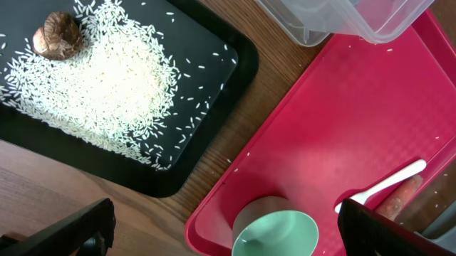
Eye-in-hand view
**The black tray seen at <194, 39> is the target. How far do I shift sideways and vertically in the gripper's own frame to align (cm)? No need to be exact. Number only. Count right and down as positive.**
(-3, -5)

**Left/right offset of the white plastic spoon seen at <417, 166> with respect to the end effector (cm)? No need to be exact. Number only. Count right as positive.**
29

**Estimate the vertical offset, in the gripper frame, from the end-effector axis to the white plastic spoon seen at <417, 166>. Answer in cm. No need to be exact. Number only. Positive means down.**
14

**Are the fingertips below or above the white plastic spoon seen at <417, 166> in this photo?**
below

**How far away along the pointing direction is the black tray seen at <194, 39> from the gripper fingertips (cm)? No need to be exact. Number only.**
18

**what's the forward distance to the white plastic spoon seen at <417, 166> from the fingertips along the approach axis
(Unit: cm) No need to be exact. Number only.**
22

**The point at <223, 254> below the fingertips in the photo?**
yes

